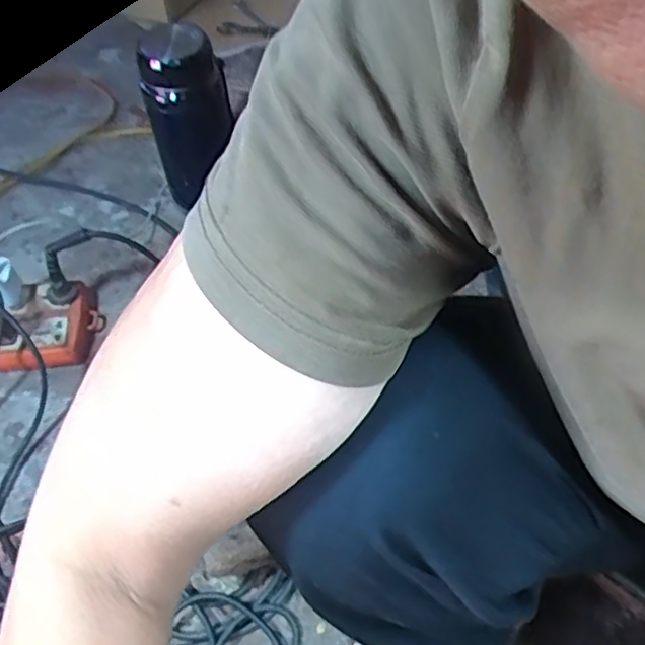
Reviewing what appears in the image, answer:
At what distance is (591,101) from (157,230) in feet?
2.627

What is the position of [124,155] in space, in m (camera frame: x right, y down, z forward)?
(-0.284, -0.239, 0.945)

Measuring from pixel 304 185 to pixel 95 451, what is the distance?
0.126m

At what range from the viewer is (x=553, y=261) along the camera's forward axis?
177 millimetres

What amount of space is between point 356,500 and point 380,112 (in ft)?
0.386

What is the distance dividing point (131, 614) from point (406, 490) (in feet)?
0.357

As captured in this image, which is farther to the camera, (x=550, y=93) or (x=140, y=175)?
(x=140, y=175)

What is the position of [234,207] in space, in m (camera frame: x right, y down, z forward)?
(-0.026, -0.034, 0.197)

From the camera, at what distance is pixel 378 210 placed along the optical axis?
183mm

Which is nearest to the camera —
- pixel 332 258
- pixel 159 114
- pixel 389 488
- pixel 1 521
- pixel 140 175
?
pixel 332 258

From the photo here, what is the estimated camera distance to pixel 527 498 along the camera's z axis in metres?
0.256

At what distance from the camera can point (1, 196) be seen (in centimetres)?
87.8

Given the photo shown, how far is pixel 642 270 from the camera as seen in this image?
175 millimetres

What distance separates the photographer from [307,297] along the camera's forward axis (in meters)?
0.188

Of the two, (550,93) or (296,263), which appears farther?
(296,263)

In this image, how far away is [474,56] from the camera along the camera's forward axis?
0.161m

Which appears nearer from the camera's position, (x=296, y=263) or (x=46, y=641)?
(x=296, y=263)

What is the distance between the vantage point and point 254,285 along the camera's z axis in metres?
0.191

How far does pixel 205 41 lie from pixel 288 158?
2.135 feet

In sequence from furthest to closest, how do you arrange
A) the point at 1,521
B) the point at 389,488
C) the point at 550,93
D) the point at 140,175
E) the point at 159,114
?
the point at 140,175 → the point at 159,114 → the point at 1,521 → the point at 389,488 → the point at 550,93

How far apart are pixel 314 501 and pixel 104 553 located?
3.12 inches

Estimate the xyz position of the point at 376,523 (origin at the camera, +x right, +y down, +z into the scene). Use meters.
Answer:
(0.017, 0.064, 0.211)

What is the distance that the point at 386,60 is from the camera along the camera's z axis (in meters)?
0.173
